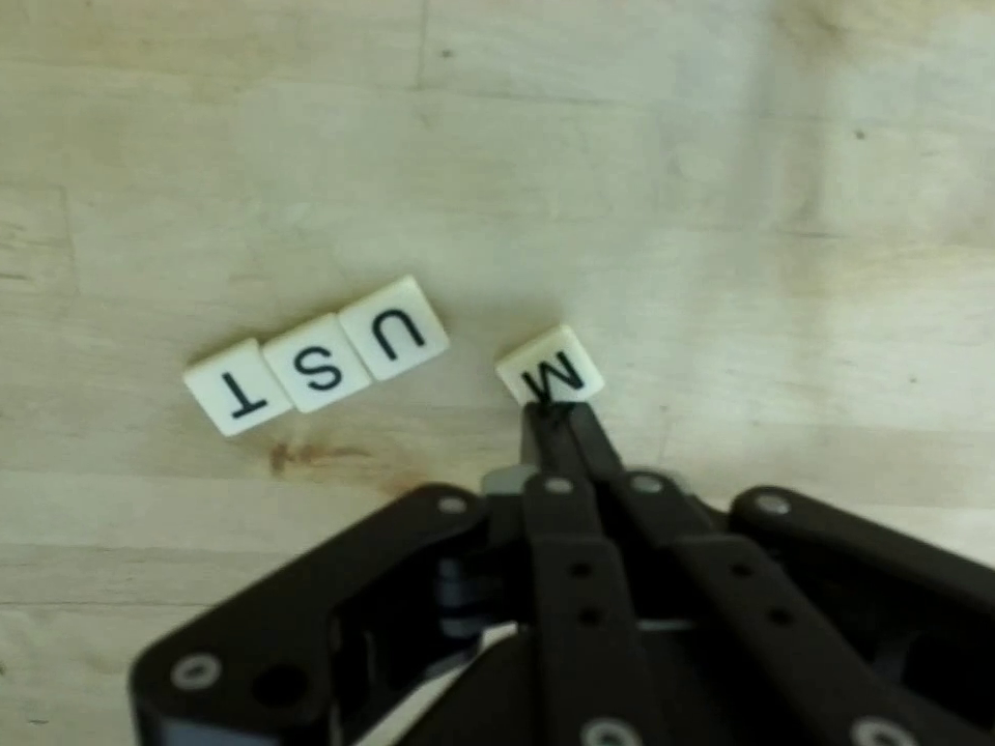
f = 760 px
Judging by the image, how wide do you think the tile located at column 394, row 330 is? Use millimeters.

Approximately 19 mm

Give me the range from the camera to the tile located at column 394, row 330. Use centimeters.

Approximately 16 cm

